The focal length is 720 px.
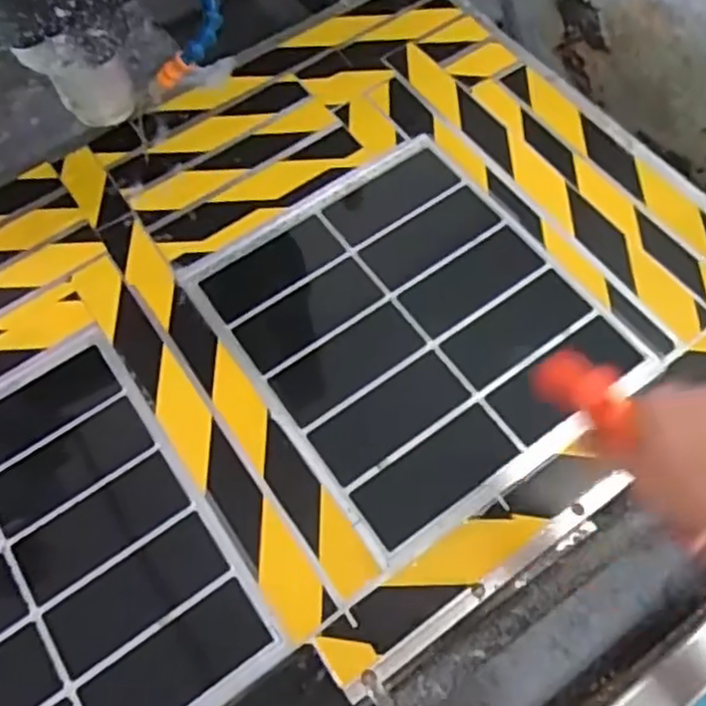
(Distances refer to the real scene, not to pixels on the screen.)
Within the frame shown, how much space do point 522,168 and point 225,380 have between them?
1.159ft

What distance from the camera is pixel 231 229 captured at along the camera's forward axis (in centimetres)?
67.4

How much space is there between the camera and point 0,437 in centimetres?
91.0

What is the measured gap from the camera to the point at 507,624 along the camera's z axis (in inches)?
21.25

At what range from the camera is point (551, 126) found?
2.365 ft

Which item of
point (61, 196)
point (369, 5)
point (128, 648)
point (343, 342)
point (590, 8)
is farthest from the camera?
point (590, 8)

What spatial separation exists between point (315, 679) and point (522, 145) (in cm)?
51.8

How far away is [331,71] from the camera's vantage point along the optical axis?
0.760m

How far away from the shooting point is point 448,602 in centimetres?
53.1

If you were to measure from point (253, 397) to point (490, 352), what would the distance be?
20.5cm

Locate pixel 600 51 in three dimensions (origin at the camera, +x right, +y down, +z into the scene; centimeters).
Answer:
(33.9, -41.3, 96.8)

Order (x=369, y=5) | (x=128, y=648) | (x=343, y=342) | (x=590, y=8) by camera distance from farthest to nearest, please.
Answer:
(x=590, y=8), (x=369, y=5), (x=343, y=342), (x=128, y=648)

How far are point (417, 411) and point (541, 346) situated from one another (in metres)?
0.122

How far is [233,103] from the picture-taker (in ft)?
2.471

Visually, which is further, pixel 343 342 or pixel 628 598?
pixel 628 598

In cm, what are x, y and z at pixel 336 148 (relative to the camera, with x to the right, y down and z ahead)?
(-1.7, -20.7, 72.2)

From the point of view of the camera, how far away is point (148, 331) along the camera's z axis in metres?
0.634

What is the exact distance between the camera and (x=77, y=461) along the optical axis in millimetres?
1121

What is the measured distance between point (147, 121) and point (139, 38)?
11.45 inches

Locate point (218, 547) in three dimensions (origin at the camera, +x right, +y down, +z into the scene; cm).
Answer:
(-10.2, 14.8, 55.5)

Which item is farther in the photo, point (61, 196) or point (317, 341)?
point (61, 196)

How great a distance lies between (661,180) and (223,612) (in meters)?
0.546

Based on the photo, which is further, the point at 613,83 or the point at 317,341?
the point at 613,83
